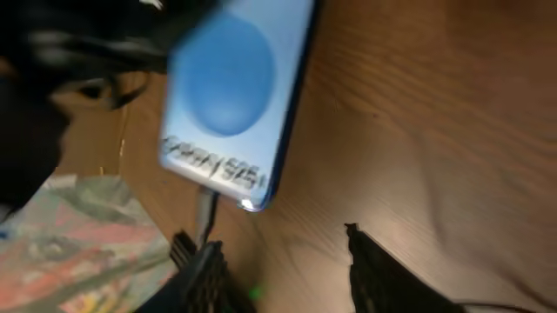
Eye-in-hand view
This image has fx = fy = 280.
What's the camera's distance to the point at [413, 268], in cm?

31 cm

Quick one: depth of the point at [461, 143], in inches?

11 in

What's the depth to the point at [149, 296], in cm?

122 cm

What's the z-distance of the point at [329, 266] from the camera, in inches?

15 in

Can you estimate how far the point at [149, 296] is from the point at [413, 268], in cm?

125 cm

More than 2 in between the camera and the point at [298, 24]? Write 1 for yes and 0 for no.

1

